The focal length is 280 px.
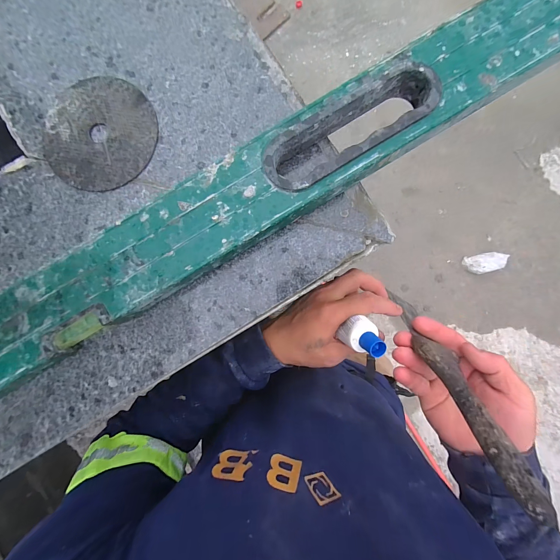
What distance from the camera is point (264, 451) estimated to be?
9.09 inches

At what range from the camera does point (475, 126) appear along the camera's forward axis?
50.23 inches

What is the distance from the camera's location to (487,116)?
1.271 metres

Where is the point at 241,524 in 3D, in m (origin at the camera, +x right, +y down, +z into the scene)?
(-0.024, 0.151, 0.174)

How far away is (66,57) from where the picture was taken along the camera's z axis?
0.706 ft

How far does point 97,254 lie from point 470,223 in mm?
1565

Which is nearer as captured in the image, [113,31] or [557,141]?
[113,31]

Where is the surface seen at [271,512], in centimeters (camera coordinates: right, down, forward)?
(-0.5, 15.1, 18.3)

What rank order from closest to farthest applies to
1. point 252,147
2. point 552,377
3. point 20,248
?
point 252,147 → point 20,248 → point 552,377

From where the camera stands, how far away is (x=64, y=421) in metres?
0.203

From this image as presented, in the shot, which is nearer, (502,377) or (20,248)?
(20,248)

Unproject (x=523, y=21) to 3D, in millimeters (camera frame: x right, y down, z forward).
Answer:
(159, -169, 179)

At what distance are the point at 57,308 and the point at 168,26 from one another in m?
0.230

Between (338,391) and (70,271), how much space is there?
306 millimetres

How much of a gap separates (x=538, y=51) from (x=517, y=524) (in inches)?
14.81

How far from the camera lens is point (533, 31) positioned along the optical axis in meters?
0.179

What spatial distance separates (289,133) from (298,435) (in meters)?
0.248

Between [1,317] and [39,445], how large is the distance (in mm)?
98

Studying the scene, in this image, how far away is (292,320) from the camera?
289 mm

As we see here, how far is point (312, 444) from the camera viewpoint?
0.810 ft

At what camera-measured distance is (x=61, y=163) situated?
0.211 meters

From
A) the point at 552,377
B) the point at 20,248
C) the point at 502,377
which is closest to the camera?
the point at 20,248

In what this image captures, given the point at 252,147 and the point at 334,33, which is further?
the point at 334,33
